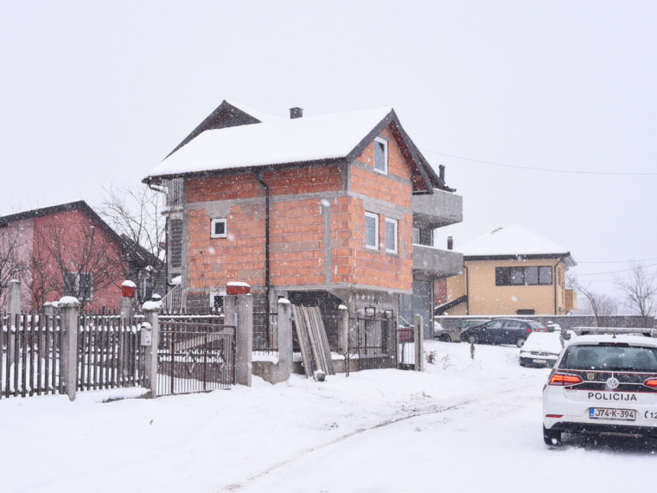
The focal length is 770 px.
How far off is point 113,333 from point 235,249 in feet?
44.8

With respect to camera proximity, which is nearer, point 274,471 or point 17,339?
point 274,471

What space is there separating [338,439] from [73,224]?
26900 mm

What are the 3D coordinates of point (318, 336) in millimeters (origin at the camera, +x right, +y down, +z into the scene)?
(-249, 2224, 19190)

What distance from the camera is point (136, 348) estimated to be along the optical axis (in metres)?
12.8

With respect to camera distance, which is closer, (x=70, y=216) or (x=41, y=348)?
(x=41, y=348)

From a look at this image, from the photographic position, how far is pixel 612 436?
35.8 feet

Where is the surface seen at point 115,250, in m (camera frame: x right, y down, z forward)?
(-10.05, 0.18, 36.21)

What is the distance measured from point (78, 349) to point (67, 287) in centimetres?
1694

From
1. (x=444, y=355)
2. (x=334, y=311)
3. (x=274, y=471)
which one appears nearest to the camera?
(x=274, y=471)

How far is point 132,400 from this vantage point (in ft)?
39.2

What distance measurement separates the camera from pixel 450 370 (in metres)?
26.3

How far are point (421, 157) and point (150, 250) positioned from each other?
13250mm

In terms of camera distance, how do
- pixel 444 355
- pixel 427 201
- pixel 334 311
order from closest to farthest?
pixel 334 311 → pixel 444 355 → pixel 427 201

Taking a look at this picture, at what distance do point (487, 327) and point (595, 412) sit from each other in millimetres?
31656

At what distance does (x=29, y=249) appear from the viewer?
33142mm

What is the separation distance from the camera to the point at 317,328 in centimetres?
1916

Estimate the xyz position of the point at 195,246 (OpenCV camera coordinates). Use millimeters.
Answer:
(-4589, -16, 26645)

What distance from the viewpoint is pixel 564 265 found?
55180 mm

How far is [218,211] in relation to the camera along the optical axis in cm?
2641

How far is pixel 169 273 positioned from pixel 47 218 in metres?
7.34

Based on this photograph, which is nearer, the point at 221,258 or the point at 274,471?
the point at 274,471

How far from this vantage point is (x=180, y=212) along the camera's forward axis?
96.1ft
